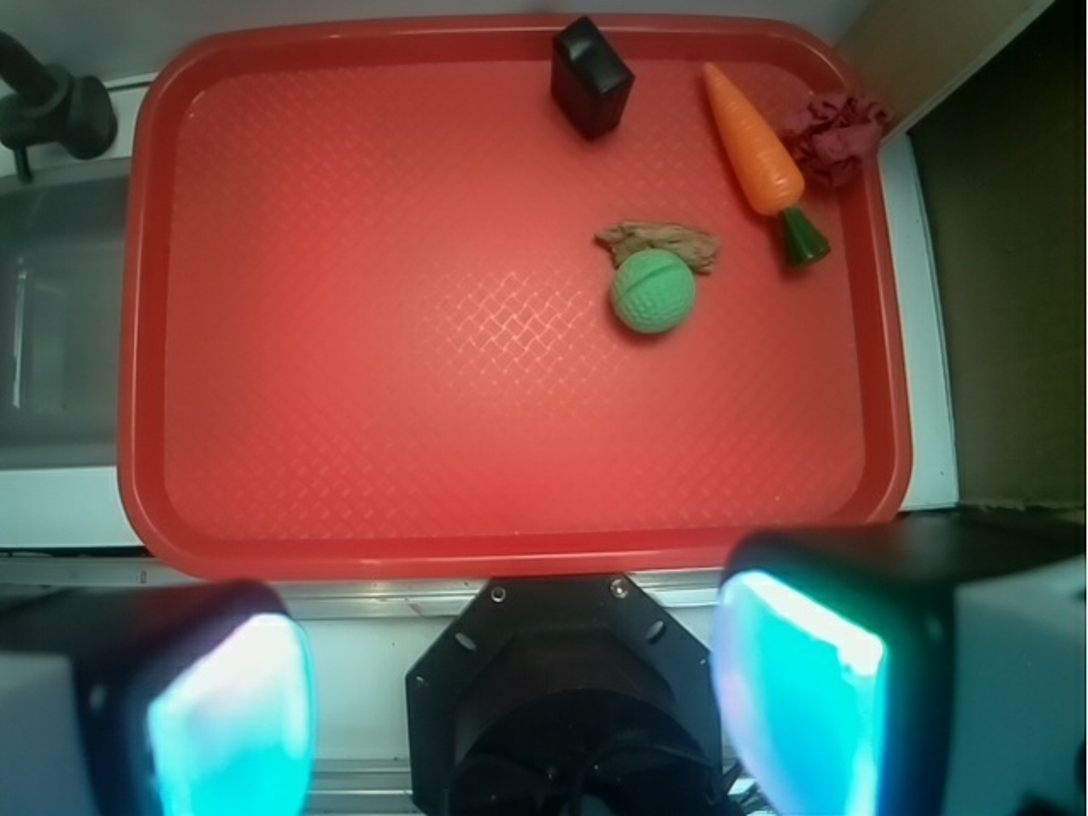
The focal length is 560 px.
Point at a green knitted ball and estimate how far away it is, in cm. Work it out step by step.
Pixel: (655, 291)
Edge pixels: (611, 291), (696, 291)
Apparent size = 696 - 611 = 85 px
Actual size ≈ 4.1 cm
Distance = focal length * actual size / apparent size = 560 * 4.1 / 85 = 27.0 cm
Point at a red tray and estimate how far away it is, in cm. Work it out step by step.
Pixel: (340, 527)
Edge pixels: (125, 309), (893, 282)
Apparent size = sqrt((893 - 125)^2 + (309 - 282)^2) = 768 px
Actual size ≈ 41.0 cm
Distance = focal length * actual size / apparent size = 560 * 41.0 / 768 = 29.9 cm
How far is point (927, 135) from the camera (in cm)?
30.2
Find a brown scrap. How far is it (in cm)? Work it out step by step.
Pixel: (663, 243)
Edge pixels: (595, 240), (719, 251)
Apparent size = sqrt((719 - 595)^2 + (251 - 240)^2) = 124 px
Actual size ≈ 6.6 cm
Distance = focal length * actual size / apparent size = 560 * 6.6 / 124 = 29.8 cm
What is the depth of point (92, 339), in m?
0.297
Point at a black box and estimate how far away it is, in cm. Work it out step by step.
Pixel: (590, 75)
Edge pixels: (555, 36), (619, 121)
Apparent size = sqrt((619 - 555)^2 + (121 - 36)^2) = 106 px
Actual size ≈ 5.3 cm
Distance = focal length * actual size / apparent size = 560 * 5.3 / 106 = 28.0 cm
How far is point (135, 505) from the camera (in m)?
0.275
